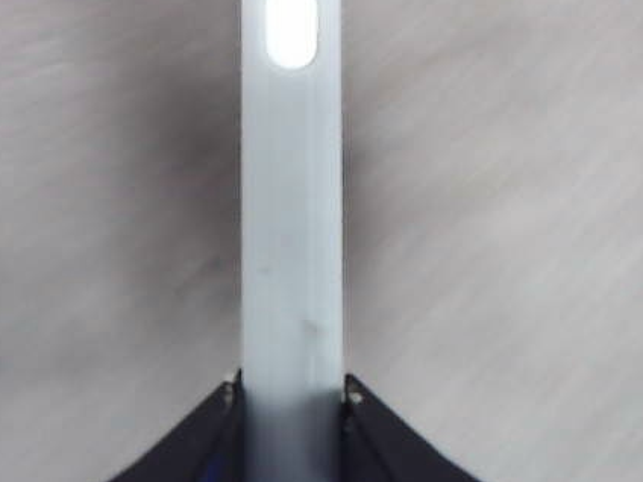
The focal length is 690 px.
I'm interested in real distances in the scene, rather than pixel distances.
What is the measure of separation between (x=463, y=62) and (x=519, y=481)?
0.158m

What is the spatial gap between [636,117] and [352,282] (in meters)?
0.132

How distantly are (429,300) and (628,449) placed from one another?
0.086m

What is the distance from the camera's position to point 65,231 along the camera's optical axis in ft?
0.800

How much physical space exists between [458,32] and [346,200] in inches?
3.32

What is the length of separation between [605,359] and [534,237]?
0.167 feet

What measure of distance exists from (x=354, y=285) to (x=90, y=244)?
9.6 centimetres

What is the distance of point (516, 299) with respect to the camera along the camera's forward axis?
0.256 meters

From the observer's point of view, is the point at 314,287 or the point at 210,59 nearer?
the point at 314,287

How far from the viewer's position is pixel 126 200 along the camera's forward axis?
24.9 centimetres

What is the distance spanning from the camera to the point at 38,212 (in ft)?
0.802

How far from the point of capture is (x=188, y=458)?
9.5 centimetres

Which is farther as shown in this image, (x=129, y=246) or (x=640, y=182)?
(x=640, y=182)

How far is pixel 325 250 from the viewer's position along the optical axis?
0.117 meters

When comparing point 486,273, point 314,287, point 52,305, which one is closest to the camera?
point 314,287

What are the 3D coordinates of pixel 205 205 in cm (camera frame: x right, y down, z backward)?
(-4.3, -1.3, -25.2)

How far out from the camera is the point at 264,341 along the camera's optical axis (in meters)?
0.116

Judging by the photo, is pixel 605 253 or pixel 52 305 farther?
pixel 605 253

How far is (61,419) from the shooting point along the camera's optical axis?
22.8 centimetres

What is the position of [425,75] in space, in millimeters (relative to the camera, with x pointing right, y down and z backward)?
(40, -65, -274)

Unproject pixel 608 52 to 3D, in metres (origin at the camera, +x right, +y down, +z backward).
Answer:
(0.115, -0.075, -0.285)

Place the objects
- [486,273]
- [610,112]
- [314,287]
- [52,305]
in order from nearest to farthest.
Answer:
[314,287] → [52,305] → [486,273] → [610,112]

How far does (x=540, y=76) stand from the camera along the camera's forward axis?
0.915 ft
